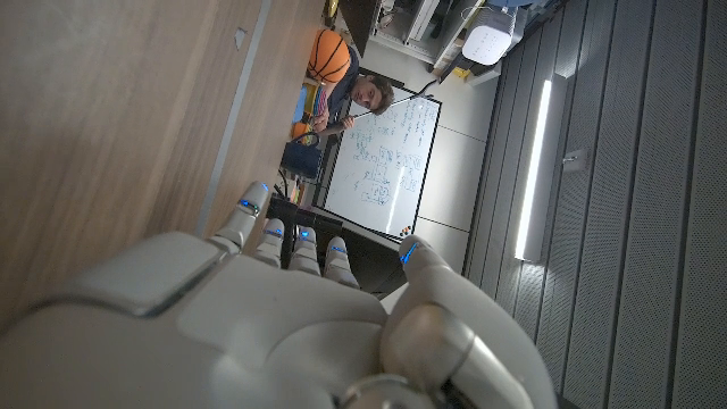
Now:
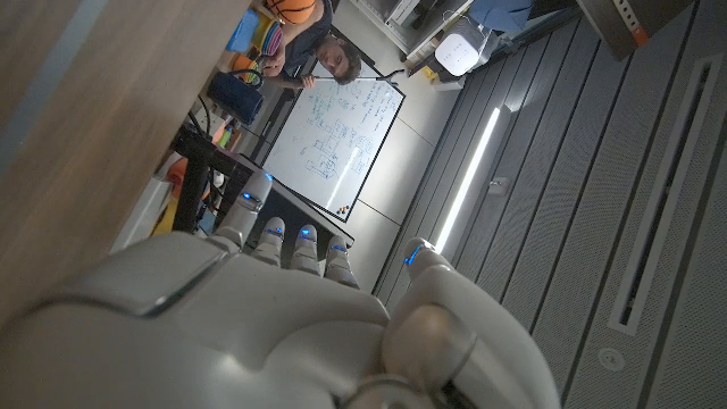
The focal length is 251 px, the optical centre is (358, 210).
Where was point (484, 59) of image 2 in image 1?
[518, 37]
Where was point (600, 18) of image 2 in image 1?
out of view
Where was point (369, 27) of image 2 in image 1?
[391, 54]
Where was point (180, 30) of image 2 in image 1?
[267, 126]
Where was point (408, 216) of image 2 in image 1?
[475, 220]
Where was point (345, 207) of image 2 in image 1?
[407, 227]
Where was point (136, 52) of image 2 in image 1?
[247, 154]
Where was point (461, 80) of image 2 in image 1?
[497, 66]
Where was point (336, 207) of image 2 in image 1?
[398, 229]
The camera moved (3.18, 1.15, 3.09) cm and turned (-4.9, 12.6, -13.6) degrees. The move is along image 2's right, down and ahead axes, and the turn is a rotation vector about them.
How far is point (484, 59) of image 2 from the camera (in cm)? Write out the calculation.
In image 1: (518, 37)
Lens distortion: small, but non-square pixels can throw off triangulation
Estimated depth ~ 203.8 cm
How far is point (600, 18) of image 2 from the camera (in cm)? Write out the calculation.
In image 1: out of view, so can't triangulate
Estimated depth ~ 131.6 cm
